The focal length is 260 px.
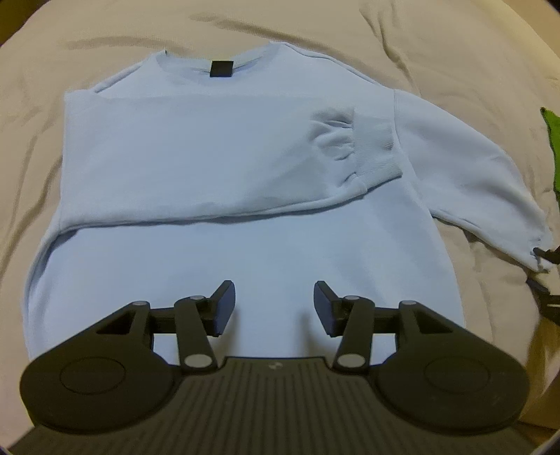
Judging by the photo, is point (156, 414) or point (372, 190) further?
point (372, 190)

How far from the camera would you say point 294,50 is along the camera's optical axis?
0.344 m

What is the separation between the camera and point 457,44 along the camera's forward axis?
379 mm

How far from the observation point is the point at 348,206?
10.45 inches

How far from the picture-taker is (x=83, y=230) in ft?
0.712

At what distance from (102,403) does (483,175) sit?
1.533ft

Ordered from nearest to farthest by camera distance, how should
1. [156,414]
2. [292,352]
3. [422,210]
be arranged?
[156,414], [292,352], [422,210]

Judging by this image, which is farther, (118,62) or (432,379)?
(118,62)

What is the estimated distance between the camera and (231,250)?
23.5 centimetres

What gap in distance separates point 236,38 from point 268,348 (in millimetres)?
440

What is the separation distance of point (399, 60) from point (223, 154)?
380mm

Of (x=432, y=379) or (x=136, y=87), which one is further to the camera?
(x=136, y=87)

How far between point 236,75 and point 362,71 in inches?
7.87

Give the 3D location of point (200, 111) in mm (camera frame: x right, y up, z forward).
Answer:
(-98, 141, 285)

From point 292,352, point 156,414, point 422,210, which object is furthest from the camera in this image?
point 422,210

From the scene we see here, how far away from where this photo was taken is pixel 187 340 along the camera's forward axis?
2.80 inches

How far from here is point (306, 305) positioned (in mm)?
223

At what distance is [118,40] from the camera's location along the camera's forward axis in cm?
31.9

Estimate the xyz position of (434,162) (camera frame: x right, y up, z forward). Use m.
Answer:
(0.214, 0.090, 0.311)

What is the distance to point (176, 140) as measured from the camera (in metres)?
0.268

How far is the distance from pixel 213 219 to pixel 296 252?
0.086 m

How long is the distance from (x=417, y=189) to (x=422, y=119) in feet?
0.431

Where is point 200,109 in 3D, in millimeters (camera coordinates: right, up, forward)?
(-99, 145, 287)
